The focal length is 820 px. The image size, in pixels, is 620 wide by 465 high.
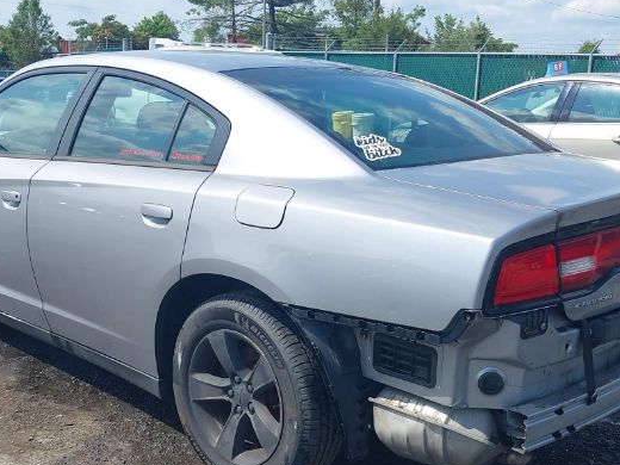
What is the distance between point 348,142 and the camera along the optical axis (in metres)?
3.00

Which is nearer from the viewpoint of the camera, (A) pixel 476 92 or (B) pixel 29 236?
(B) pixel 29 236

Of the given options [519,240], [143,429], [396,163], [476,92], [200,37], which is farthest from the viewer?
[200,37]

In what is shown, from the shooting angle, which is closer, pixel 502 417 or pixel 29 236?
pixel 502 417

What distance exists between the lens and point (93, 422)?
366 cm

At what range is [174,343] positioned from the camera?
130 inches

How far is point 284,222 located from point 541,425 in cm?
104

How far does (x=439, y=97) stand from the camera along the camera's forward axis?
154 inches

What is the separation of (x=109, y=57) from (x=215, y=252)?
1.39 m

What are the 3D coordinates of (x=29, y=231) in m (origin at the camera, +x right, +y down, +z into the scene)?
(-1.28, 0.00, 3.74)

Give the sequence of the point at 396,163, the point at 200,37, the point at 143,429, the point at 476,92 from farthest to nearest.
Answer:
the point at 200,37, the point at 476,92, the point at 143,429, the point at 396,163

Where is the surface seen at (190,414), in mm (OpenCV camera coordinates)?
(-470, 712, 3178)

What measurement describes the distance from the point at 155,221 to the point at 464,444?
144cm

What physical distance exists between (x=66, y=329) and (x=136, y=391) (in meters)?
0.53

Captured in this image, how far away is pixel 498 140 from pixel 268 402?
5.02 feet

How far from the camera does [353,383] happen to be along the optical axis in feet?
8.69

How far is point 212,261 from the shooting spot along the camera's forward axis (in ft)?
9.60

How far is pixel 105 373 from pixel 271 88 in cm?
184

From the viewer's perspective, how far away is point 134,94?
3.57 metres

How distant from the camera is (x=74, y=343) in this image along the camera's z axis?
3685 mm

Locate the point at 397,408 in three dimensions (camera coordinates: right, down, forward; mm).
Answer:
(277, 556, 2571)

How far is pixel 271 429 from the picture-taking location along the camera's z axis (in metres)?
2.90

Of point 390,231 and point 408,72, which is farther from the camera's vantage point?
point 408,72
